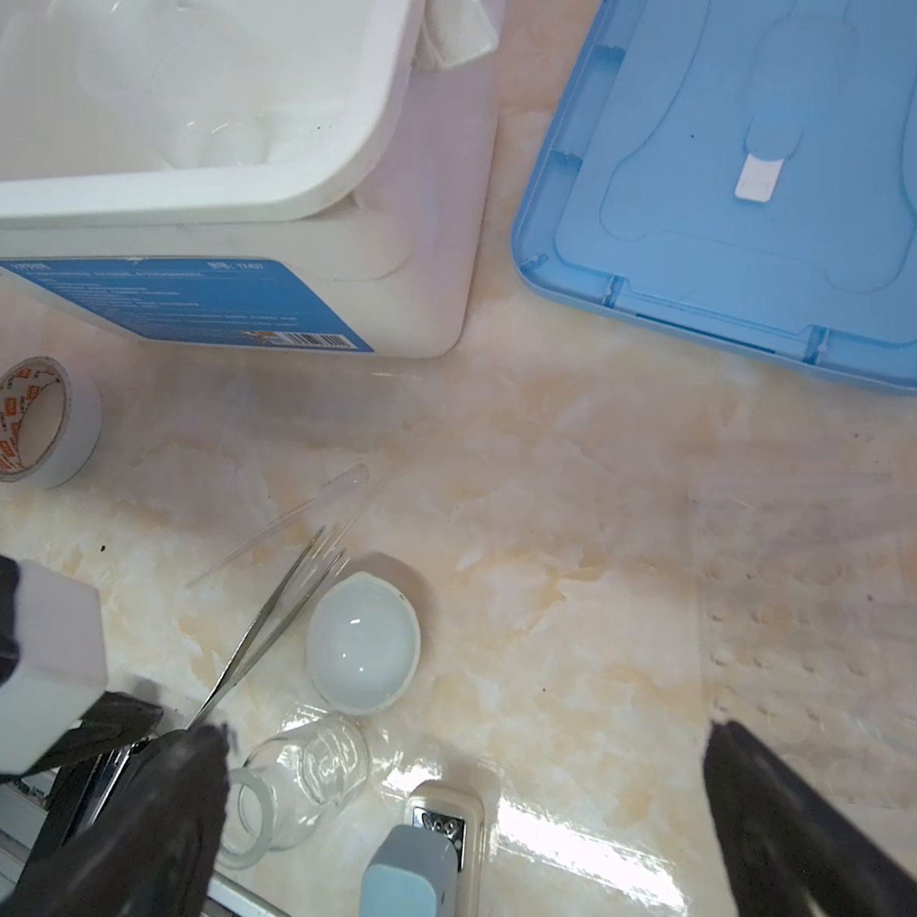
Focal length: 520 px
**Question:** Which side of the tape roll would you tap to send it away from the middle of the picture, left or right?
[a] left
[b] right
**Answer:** b

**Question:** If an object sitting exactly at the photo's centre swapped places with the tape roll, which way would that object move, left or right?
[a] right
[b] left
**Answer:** b

